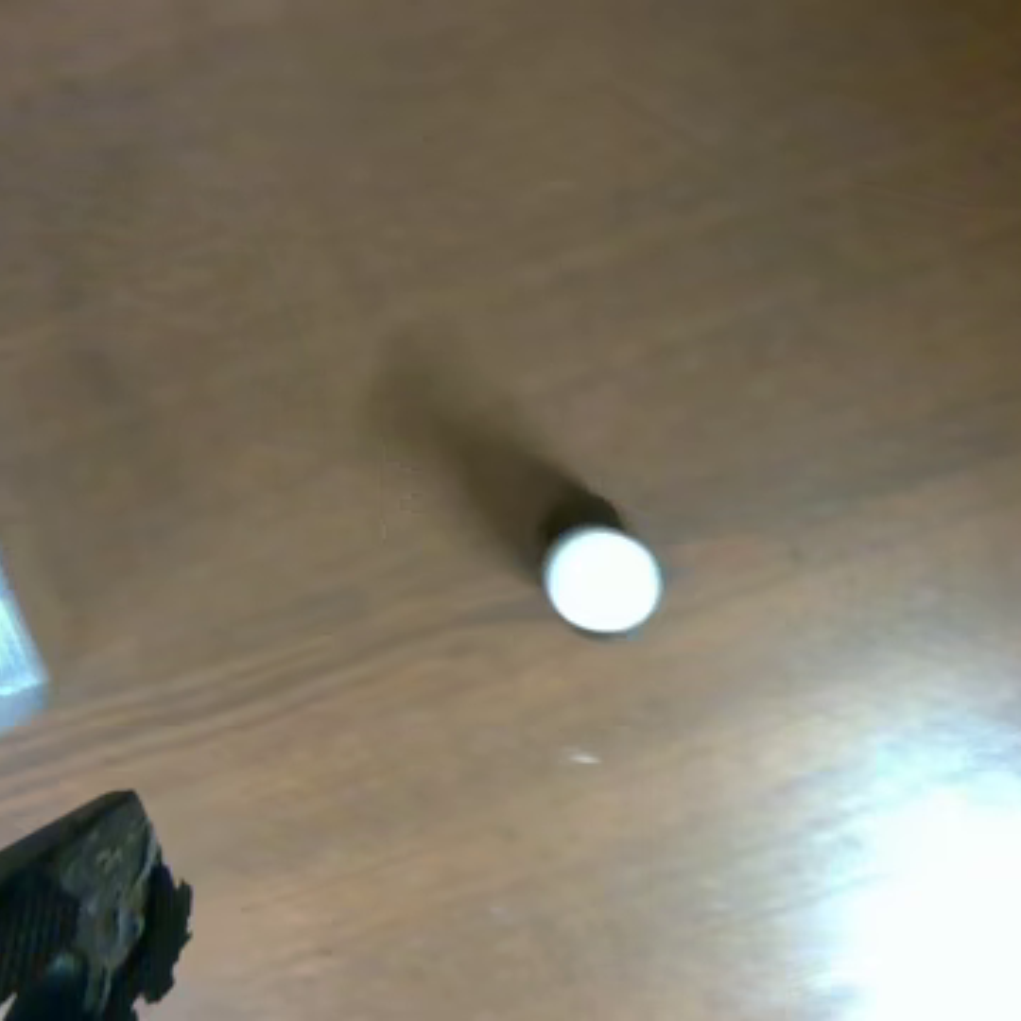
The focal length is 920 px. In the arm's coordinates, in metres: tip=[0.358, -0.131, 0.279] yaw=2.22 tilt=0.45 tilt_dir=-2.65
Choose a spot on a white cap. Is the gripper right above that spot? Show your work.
White cap: pixel (599, 571)
Spot straight below the gripper: (546, 604)
Offset right in the picture ≈ 0.013 m
Offset up in the picture ≈ 0.019 m
Picture right, in the arm's axes = (cos(yaw), sin(yaw)) = (cos(2.22), sin(2.22)) = (-0.605, 0.797)
Picture up, in the arm's axes = (-sin(yaw), cos(yaw)) = (-0.797, -0.605)
Move = offset right × picture right + offset up × picture up = 0.013 × (-0.605, 0.797) + 0.019 × (-0.797, -0.605) = (-0.023, -0.001) m
New position = tip + move = (0.358, -0.131) + (-0.023, -0.001) = (0.335, -0.132) m
Distance to move = √((-0.023)² + (-0.001)²) = 0.023 m
Lined up (within 0.02 m)? 0.023 ≥ 0.02, so no
